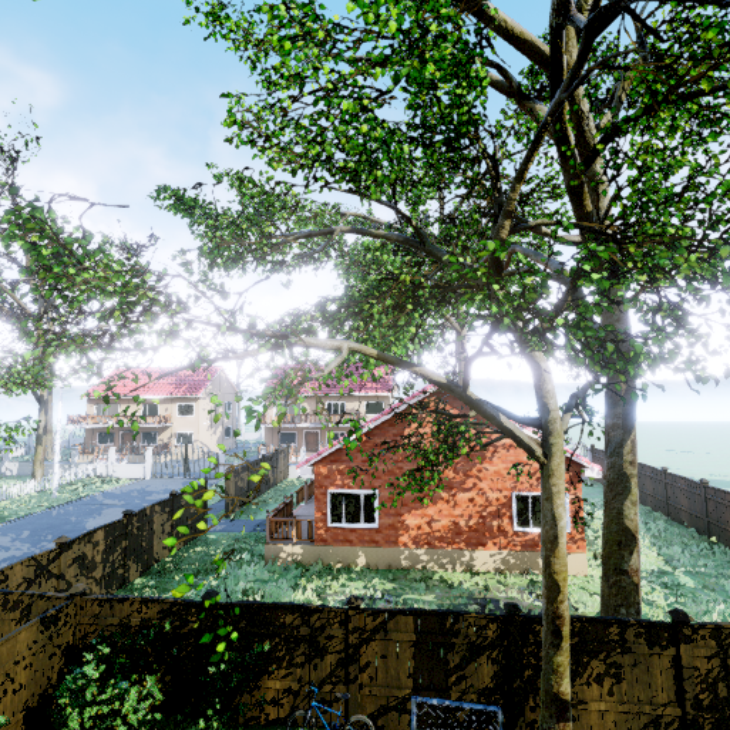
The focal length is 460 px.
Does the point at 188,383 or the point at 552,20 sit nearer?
the point at 552,20

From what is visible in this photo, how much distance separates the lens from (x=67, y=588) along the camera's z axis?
13823 mm

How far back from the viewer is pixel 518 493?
681 inches

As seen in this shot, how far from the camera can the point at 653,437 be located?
64.0 metres

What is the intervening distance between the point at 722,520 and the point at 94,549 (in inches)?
951

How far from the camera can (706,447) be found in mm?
53019

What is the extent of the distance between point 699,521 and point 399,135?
22.8 m

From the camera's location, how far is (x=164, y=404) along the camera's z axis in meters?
48.9

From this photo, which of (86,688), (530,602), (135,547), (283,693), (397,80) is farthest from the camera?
(135,547)

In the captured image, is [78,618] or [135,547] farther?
[135,547]

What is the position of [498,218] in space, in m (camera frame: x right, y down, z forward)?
(2.47, -2.73, 8.27)

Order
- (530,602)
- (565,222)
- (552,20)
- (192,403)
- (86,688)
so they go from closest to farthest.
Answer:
(565,222), (552,20), (86,688), (530,602), (192,403)

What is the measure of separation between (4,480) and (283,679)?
38.9 meters

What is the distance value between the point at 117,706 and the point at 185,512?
41.6ft

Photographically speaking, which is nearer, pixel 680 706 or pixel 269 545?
pixel 680 706

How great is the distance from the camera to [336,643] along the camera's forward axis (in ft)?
31.1

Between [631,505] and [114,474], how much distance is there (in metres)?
38.6

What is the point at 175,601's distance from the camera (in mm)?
9867

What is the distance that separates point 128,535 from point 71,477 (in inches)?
935

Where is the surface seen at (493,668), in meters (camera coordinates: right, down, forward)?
(2.44, 5.75, 9.11)

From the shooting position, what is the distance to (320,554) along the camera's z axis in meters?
18.1

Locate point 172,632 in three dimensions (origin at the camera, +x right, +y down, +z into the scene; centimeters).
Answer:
(-403, 556, 988)

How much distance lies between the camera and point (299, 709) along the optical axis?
9.49 metres
